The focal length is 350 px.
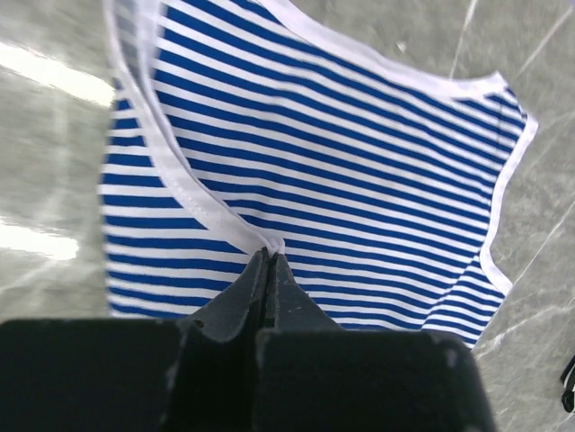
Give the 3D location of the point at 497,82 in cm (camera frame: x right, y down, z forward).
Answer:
(15.4, -9.9, 25.4)

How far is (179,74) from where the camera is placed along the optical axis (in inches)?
7.05

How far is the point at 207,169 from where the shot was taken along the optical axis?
19.7 cm

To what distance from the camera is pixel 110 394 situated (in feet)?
0.10

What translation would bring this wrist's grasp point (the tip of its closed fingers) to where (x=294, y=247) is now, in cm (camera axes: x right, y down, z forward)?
(1.1, 0.1, 8.0)

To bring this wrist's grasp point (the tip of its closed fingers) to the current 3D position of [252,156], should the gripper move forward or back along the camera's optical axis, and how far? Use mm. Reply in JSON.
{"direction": "forward", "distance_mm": 55}

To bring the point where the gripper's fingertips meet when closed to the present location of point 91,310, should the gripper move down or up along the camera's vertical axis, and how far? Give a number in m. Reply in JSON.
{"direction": "down", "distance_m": 0.034}

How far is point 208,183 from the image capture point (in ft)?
0.65

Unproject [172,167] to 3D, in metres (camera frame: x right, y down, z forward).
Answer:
(-0.060, -0.027, 0.187)

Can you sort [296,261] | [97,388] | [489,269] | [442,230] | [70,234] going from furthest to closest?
[489,269], [442,230], [296,261], [70,234], [97,388]

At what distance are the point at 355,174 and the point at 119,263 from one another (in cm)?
15.3

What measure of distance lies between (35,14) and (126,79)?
4.3 centimetres

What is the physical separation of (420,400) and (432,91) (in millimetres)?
247

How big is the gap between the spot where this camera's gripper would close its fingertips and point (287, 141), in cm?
8.7

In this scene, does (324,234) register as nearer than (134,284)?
No

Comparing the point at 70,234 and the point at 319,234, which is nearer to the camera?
the point at 70,234

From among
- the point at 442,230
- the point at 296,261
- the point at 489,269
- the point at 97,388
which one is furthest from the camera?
the point at 489,269

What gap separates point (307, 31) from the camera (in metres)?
0.20

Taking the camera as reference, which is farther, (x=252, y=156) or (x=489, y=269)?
(x=489, y=269)

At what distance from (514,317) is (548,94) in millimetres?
207

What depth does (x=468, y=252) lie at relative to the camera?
28.5 cm

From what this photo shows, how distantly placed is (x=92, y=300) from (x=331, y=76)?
189mm

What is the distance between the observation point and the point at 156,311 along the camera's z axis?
0.20 meters

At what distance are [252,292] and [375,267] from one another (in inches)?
6.93

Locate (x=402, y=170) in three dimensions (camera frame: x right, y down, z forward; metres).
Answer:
(0.080, -0.033, 0.243)

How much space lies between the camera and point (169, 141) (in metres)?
0.18

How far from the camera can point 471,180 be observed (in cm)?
26.7
